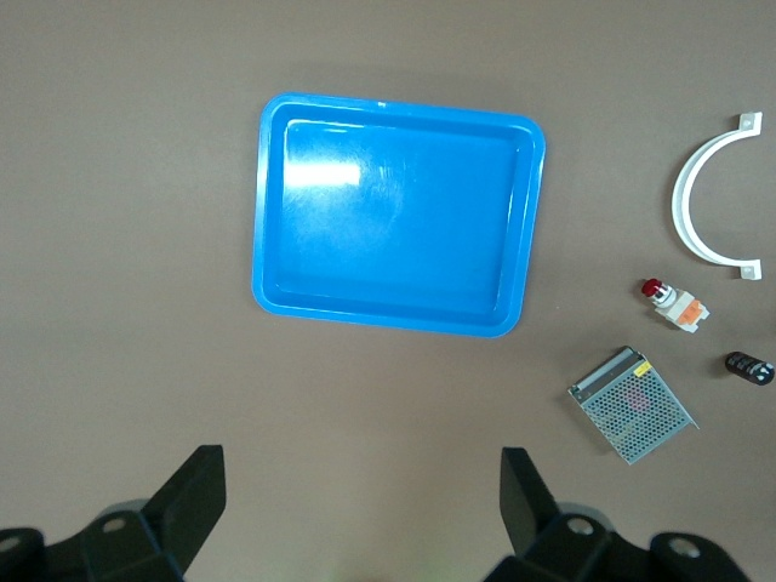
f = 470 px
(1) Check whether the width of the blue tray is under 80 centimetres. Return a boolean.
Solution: true
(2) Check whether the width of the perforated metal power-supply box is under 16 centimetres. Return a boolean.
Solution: true
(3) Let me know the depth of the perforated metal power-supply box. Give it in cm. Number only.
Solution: 58.9
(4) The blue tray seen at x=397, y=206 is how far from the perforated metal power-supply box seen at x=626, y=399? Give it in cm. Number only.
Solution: 37.7
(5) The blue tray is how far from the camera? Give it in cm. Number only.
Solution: 58.8
